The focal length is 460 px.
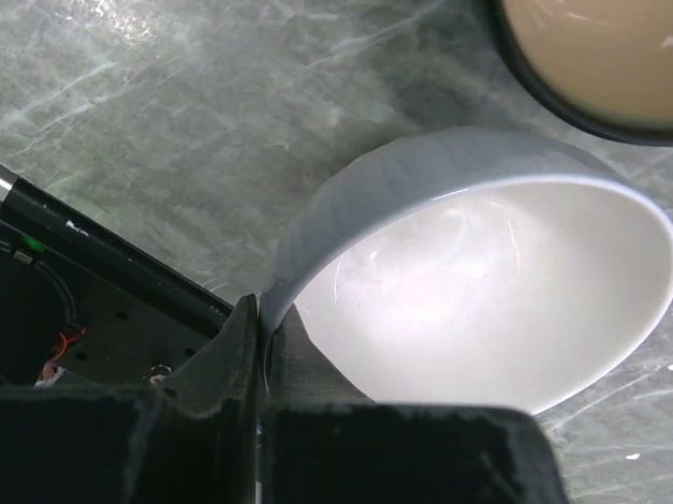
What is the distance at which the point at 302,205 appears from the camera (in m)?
0.201

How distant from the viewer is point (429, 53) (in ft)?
0.550

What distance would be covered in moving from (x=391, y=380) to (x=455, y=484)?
0.152 m

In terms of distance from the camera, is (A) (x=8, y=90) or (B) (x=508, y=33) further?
(A) (x=8, y=90)

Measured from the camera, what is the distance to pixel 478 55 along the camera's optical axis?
0.559ft

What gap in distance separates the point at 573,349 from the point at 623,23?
101 millimetres

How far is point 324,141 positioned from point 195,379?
124 millimetres

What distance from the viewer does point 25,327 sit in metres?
0.168

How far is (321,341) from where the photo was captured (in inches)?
6.58

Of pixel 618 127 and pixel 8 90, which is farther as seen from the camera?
pixel 8 90

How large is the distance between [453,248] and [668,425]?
0.278m

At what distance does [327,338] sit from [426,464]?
139 mm

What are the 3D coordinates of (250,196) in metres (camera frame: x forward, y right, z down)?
(0.195, -0.037, -0.023)

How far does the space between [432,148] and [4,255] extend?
0.563ft

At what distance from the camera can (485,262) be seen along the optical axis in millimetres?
175

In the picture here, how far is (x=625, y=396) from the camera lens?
31.3cm

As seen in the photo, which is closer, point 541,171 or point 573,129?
point 541,171

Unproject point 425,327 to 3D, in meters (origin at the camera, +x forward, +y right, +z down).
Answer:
(0.183, 0.034, 0.029)

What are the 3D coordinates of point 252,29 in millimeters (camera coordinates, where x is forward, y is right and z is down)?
(156, -29, -76)

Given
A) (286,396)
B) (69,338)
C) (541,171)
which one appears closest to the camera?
(286,396)

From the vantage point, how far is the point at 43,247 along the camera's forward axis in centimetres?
18.8

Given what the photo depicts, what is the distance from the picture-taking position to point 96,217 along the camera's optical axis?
19.3 cm

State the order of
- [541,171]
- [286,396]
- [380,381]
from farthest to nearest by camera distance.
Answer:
[380,381] → [541,171] → [286,396]
